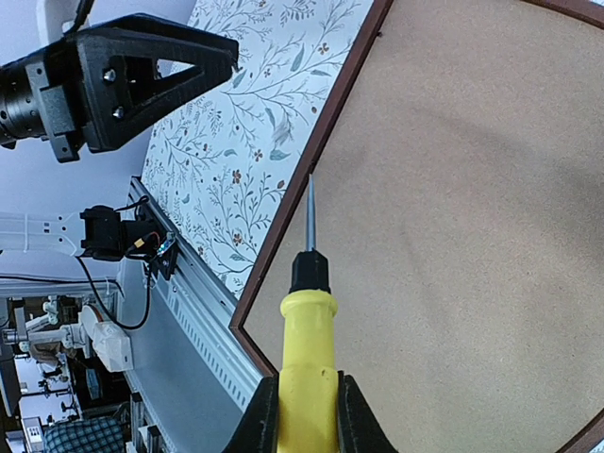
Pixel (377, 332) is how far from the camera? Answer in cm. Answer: Approx. 24.3 centimetres
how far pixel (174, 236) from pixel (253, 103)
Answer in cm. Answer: Approx. 25.6 centimetres
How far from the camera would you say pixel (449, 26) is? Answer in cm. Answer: Approx. 20.1 centimetres
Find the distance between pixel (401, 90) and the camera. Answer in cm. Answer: Approx. 23.3 centimetres
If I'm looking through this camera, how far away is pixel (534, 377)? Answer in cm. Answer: Approx. 15.8 centimetres
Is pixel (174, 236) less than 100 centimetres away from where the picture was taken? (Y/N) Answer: Y
